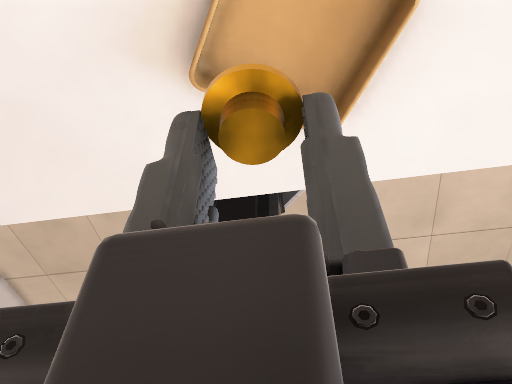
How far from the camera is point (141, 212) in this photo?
111 mm

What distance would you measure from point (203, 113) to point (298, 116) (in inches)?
1.30

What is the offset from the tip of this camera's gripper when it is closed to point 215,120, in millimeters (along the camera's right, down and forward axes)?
(-14, -4, -10)

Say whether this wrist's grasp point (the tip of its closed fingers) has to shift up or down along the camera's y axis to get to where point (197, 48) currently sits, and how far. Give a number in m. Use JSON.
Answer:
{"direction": "up", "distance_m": 0.059}

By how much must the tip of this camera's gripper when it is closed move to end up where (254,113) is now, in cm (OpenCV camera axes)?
(-0.1, -0.3, -2.5)

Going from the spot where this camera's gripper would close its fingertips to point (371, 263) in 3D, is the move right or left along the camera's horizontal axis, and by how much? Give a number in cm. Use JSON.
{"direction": "right", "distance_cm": 2.3}

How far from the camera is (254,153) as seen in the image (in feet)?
0.466

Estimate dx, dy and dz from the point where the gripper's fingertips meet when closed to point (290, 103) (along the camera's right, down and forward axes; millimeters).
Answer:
(11, -9, -14)

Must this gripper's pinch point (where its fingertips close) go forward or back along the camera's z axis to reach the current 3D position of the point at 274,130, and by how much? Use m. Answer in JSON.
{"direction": "back", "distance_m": 0.021}

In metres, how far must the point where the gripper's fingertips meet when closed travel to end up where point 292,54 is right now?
0.122

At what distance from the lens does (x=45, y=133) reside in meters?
0.301

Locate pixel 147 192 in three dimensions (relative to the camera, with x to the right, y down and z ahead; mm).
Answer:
(-30, 0, 117)

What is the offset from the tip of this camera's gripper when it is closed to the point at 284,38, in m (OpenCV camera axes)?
(0.017, -0.071, 0.095)

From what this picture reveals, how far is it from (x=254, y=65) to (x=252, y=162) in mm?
32

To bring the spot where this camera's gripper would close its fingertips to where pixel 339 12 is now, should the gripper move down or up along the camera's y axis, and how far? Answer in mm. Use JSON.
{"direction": "up", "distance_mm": 82}

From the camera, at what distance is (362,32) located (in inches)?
9.83

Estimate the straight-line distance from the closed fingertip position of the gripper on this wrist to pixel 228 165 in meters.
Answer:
0.163

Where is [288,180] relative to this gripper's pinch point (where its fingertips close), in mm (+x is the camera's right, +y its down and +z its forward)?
(25, 12, 171)

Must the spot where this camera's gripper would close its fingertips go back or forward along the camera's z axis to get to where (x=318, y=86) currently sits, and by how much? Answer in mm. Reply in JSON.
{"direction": "forward", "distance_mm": 116}

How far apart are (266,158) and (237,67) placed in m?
0.031
